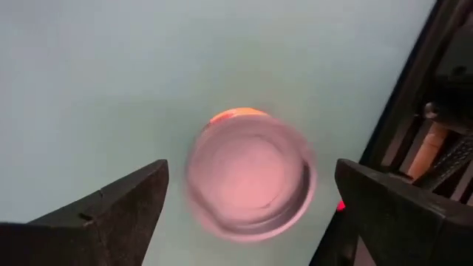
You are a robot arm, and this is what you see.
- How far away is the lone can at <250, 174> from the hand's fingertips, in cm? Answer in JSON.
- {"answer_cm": 2.0}
